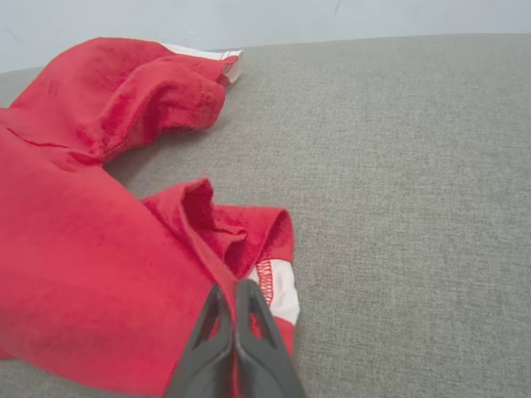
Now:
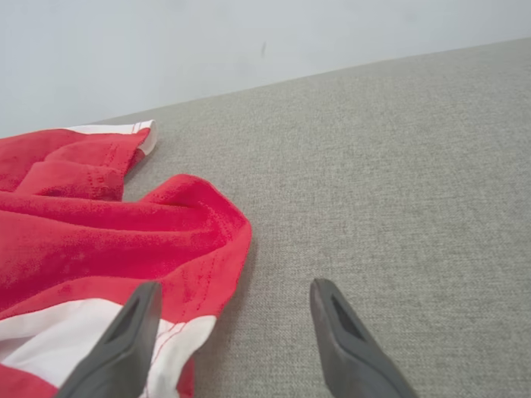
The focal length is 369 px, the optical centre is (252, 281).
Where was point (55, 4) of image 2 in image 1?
out of view
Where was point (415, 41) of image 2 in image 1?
[490, 21]
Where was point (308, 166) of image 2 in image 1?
[391, 108]
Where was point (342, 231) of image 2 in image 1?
[423, 162]
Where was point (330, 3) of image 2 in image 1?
out of view
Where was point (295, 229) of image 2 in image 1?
[379, 157]
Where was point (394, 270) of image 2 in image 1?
[469, 197]
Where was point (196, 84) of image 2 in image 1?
[265, 33]
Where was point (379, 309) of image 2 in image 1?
[453, 225]
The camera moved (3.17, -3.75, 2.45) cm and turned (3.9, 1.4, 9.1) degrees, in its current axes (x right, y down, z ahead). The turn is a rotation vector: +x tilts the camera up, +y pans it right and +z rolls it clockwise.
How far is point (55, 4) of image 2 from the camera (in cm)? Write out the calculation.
In image 1: out of view, so can't triangulate
Depth by eye ≈ 48.7 cm
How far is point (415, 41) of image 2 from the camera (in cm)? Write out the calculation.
In image 1: (490, 21)
Lens distortion: too large to triangulate
Depth by eye ≈ 45.7 cm
